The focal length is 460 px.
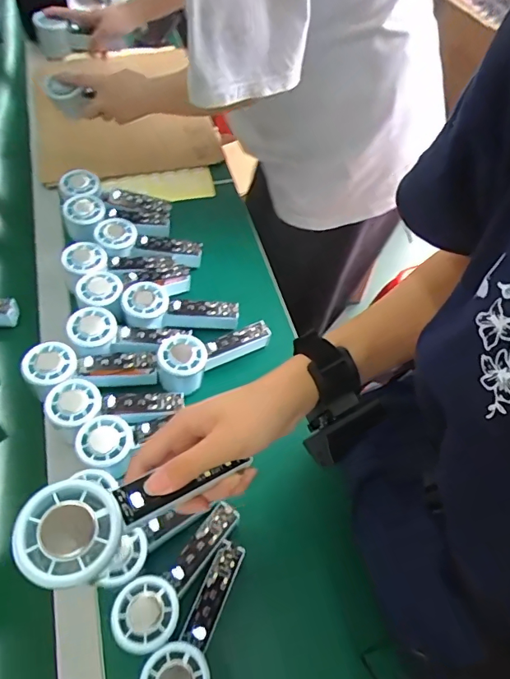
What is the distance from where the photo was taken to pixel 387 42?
0.587 meters

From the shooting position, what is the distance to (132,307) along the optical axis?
575mm

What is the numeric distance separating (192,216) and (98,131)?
21.4 centimetres

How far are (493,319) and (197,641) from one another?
0.373m

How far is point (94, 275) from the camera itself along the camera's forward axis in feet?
1.957

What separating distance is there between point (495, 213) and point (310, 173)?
1.770 ft

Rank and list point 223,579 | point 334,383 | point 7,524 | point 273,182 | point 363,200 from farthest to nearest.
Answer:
point 273,182 > point 363,200 > point 7,524 > point 223,579 > point 334,383

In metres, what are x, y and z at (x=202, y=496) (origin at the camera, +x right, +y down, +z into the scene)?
(-0.036, 0.109, 0.319)

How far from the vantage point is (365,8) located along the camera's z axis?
1.835 ft

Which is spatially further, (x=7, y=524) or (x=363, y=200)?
(x=363, y=200)

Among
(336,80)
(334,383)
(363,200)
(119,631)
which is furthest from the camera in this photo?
(363,200)

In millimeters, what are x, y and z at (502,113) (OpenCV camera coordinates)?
(108, -99, 202)

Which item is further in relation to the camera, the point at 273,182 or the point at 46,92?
the point at 273,182

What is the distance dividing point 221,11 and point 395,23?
0.232 m

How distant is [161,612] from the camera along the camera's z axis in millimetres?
405

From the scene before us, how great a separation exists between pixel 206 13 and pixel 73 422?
1.490 ft

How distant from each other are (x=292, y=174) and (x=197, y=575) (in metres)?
0.602

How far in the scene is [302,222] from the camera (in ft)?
2.498

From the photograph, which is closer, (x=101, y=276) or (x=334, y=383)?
(x=334, y=383)

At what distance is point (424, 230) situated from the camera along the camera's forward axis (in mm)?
323

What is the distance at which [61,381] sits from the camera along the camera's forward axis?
0.516 metres

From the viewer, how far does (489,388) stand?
19.8 centimetres

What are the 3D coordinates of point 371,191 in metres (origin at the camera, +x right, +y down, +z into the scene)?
(0.182, -0.232, 0.723)
